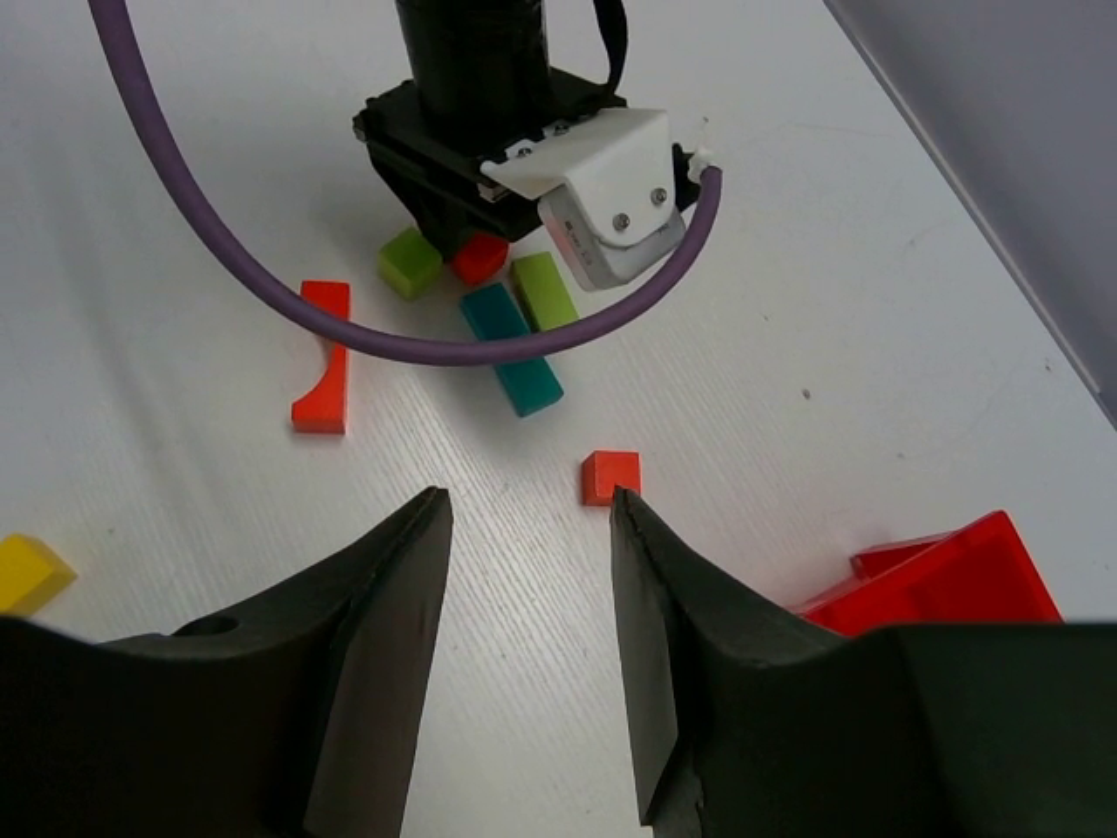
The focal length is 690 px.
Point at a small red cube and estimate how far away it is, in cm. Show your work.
Location: (606, 470)
Opposite edges: (582, 478), (639, 478)
Apparent span = 639 - 582 = 57 px
Actual span: about 3.1 cm
Distance = focal length * actual span / apparent span = 690 * 3.1 / 57 = 37.5 cm
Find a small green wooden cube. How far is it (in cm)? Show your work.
Location: (409, 262)
Opposite edges: (389, 243), (431, 285)
Apparent span = sqrt((431 - 389)^2 + (285 - 243)^2) = 59 px
Actual span: about 3.1 cm
Distance = focal length * actual span / apparent span = 690 * 3.1 / 59 = 36.3 cm
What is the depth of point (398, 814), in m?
0.10
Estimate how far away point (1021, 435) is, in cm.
46.5
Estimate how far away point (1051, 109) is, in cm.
47.1
